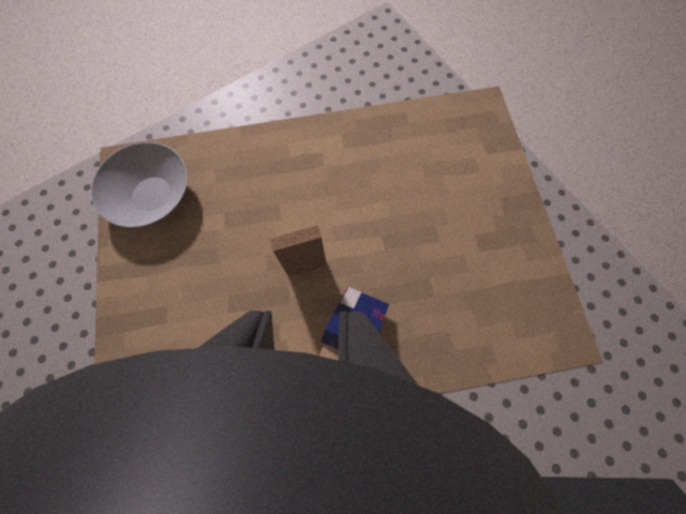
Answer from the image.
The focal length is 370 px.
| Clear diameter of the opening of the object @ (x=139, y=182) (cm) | 13.0 |
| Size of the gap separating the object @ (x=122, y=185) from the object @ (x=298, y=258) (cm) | 16.5 |
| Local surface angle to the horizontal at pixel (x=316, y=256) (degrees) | 90 |
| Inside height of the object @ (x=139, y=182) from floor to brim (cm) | 3.4 |
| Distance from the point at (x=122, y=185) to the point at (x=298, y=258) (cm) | 30.2 |
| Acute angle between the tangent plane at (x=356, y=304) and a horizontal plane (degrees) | 38 |
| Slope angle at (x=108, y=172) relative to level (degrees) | 47 |
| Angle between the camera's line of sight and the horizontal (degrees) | 72 |
